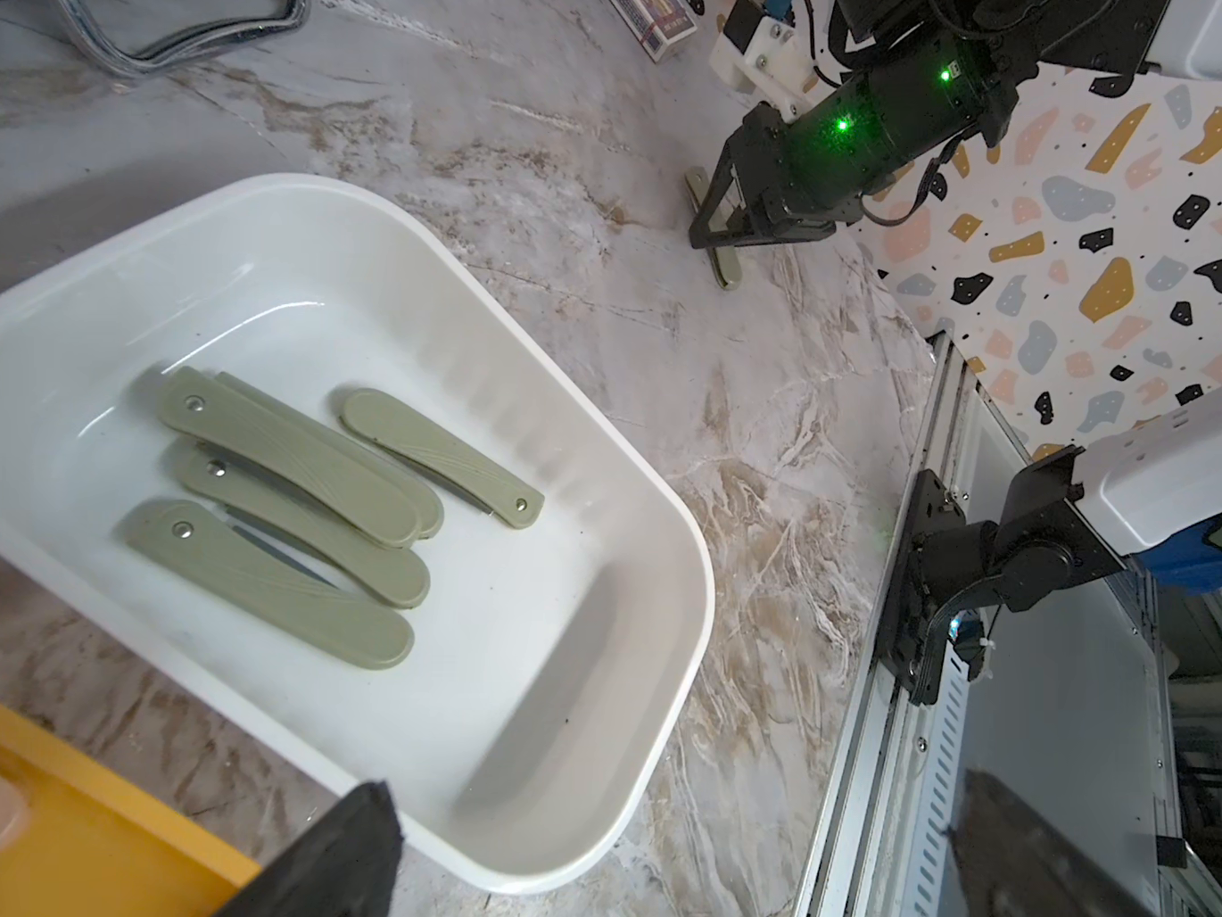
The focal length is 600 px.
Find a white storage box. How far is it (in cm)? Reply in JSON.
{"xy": [291, 284], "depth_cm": 24.6}
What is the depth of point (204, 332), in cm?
23.4
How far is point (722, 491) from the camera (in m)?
0.398
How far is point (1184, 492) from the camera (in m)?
0.364
